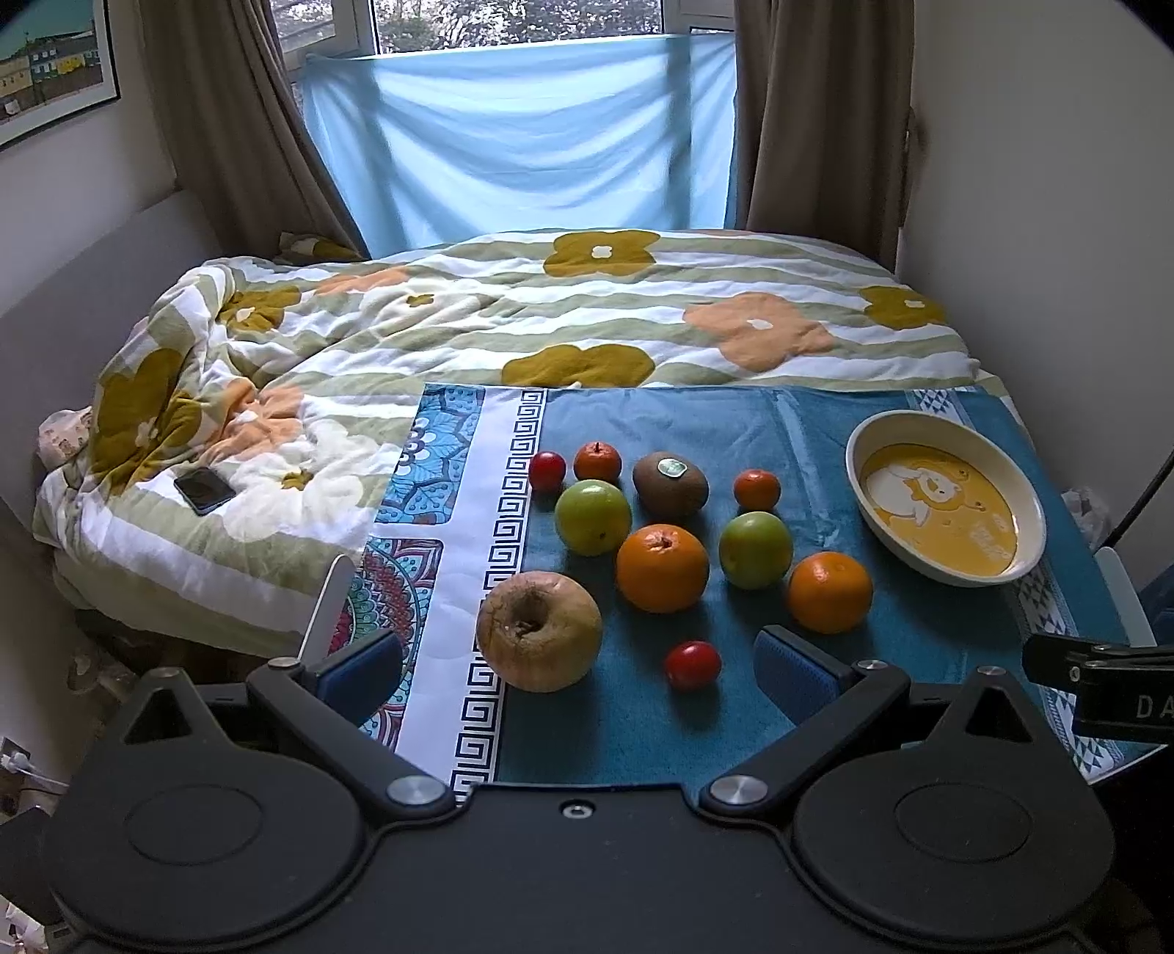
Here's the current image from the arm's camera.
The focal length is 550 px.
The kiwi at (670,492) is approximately 2.0 in in width.
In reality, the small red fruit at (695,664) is 1.4 in wide.
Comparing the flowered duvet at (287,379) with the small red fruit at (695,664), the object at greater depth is the flowered duvet.
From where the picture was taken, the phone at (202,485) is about 30.7 in away.
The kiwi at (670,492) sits 15.9 in from the camera.
